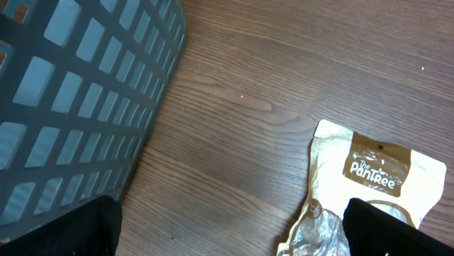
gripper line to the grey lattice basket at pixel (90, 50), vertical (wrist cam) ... up by 5.1 centimetres
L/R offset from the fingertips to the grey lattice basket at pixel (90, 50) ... left by 9.1 centimetres
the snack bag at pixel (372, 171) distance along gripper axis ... 15.2 centimetres
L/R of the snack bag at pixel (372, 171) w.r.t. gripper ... right
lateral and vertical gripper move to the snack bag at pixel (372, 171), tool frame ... right by 17.4 centimetres, down by 9.4 centimetres
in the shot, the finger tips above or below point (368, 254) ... above
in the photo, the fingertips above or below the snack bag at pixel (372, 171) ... below
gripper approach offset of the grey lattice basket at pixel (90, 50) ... 8.8 centimetres
